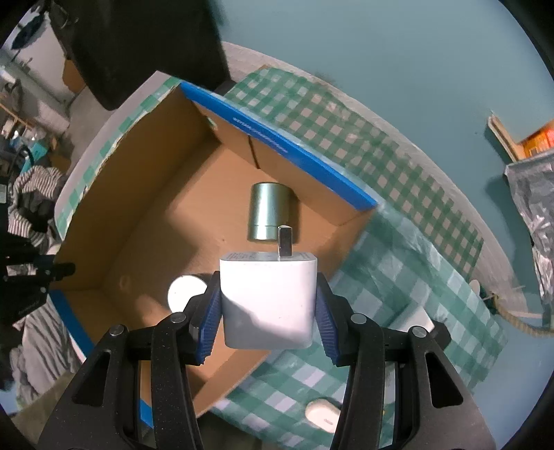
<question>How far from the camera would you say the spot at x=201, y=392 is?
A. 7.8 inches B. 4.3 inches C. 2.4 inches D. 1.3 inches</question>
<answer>A</answer>
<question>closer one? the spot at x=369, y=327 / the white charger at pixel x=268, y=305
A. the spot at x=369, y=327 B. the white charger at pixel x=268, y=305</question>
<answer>A</answer>
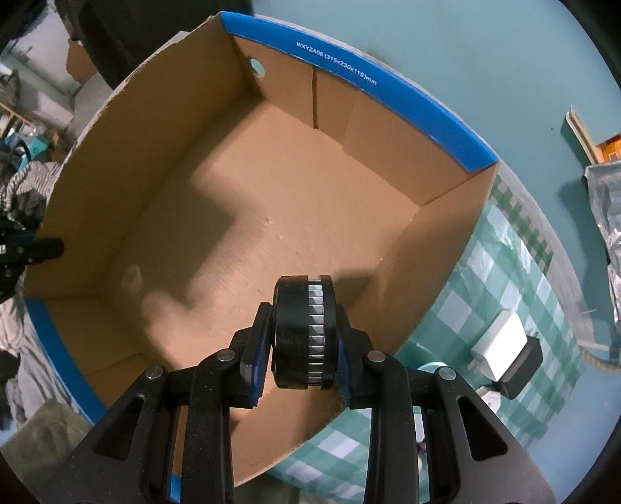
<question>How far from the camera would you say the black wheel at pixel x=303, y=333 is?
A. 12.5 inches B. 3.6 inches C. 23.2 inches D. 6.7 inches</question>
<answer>B</answer>
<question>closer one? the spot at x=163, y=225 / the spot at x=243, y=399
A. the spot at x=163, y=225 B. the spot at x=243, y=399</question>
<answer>B</answer>
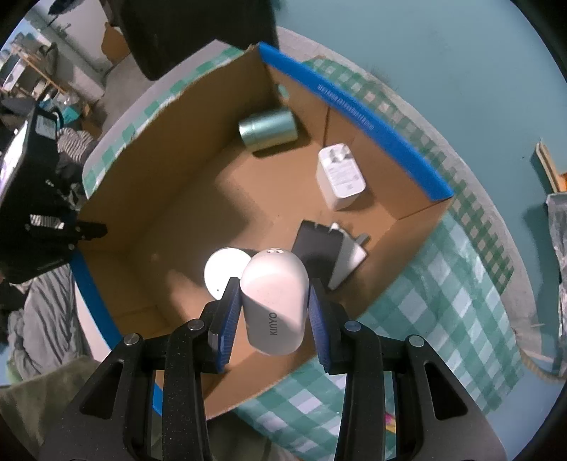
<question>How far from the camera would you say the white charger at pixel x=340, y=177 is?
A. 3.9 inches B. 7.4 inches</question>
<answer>B</answer>
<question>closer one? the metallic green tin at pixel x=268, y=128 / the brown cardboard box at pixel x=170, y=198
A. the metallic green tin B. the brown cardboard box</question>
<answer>A</answer>
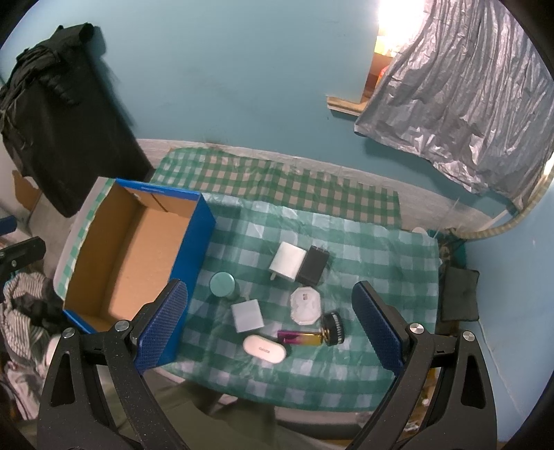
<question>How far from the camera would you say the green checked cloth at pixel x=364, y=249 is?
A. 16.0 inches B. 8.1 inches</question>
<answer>A</answer>
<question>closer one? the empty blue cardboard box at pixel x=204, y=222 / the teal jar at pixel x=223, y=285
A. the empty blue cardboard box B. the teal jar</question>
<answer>B</answer>
